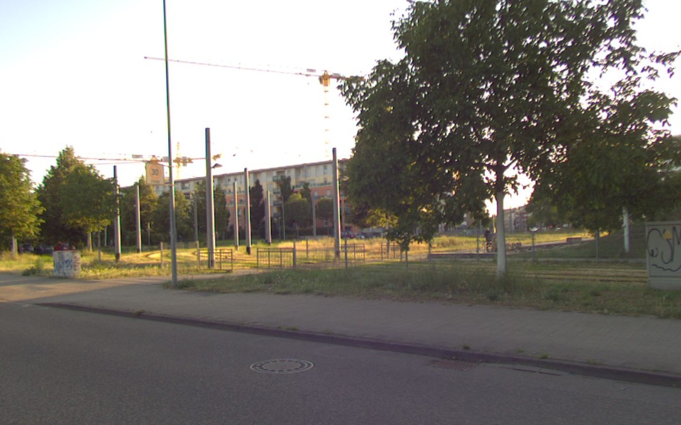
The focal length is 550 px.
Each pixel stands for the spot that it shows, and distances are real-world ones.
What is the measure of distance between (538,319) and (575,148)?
4.25 meters

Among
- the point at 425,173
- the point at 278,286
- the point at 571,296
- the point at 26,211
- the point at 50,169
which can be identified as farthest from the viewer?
the point at 50,169

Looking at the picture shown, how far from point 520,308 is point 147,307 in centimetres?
792

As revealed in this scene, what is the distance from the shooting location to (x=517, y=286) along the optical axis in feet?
40.8

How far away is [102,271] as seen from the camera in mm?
21500

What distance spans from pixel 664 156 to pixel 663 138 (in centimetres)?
159

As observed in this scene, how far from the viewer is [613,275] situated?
59.2 feet

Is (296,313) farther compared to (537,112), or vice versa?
(537,112)

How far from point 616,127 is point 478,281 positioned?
4.42 meters

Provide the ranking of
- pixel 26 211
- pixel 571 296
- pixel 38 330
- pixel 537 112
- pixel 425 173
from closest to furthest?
1. pixel 38 330
2. pixel 571 296
3. pixel 537 112
4. pixel 425 173
5. pixel 26 211

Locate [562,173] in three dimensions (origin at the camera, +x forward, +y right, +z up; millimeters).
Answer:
(11370, 4513, 758)

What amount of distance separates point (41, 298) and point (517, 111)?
13.9 meters

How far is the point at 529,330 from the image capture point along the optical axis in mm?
8096

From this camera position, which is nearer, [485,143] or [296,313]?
[296,313]

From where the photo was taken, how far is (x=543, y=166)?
40.6 ft

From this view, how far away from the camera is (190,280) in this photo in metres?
19.2

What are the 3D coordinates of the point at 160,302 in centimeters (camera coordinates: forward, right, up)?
(1305, -432, -212)

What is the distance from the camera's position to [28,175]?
43668 millimetres

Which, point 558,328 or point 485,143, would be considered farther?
point 485,143

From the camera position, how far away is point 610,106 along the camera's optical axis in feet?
37.3

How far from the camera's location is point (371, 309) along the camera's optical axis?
10488 mm

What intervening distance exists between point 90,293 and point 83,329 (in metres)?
6.71

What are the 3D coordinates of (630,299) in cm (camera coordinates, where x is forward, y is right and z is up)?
(1058, 551, -162)
